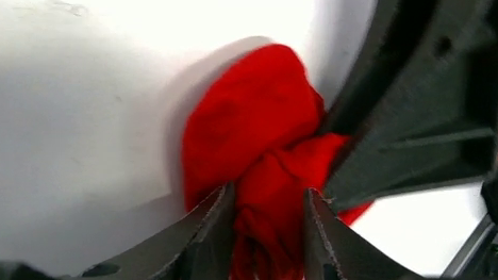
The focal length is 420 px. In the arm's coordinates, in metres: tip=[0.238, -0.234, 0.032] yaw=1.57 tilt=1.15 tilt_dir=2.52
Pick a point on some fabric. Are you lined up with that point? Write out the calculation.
Fabric: pixel (265, 197)
Where the gripper would land if lowered vertically: (260, 194)
Gap right in the picture ≈ 0.002 m
Gap up in the picture ≈ -0.001 m
Picture right, in the arm's axes = (cos(yaw), sin(yaw)) = (cos(1.57), sin(1.57)) = (0.001, 1.000)
Picture up, in the arm's axes = (-sin(yaw), cos(yaw)) = (-1.000, 0.001)
Move = gap right × picture right + gap up × picture up = 0.002 × (0.001, 1.000) + (-0.001) × (-1.000, 0.001) = (0.001, 0.002) m
New position = tip + move = (0.238, -0.234) + (0.001, 0.002) = (0.239, -0.232) m
Length of the move = √(0.001² + 0.002²) = 0.002 m
Lined up (within 0.02 m)? 0.002 < 0.02, so yes
